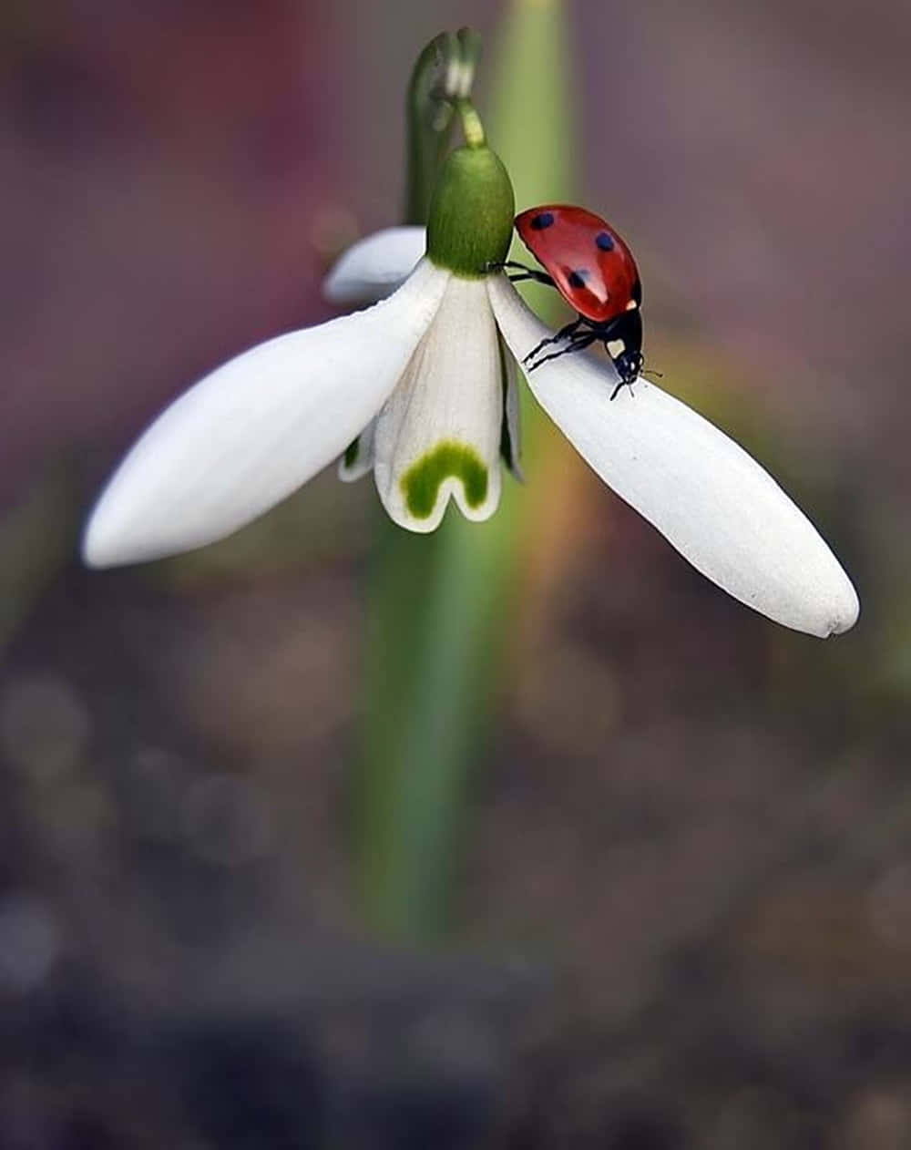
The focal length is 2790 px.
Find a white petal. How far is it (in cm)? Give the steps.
Location: (689, 483)
Endpoints: (489, 290), (851, 624)
Apparent size = √((851 - 489)² + (624 - 290)²) = 493 px
Physical size ≈ 2.1 cm
Distance from the camera = focal length · physical size / apparent size = 2790 · 2.1 / 493 = 11.9 cm
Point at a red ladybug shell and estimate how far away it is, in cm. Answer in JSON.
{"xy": [582, 259], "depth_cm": 12.4}
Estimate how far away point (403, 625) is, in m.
0.16
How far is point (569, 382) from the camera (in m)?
0.12
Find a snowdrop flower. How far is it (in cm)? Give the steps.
Location: (456, 418)
Endpoints: (198, 385), (831, 551)
Apparent size = √((831 - 198)² + (551 - 385)²) = 654 px
Physical size ≈ 2.8 cm
Distance from the camera = focal length · physical size / apparent size = 2790 · 2.8 / 654 = 11.9 cm
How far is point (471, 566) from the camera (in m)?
0.16
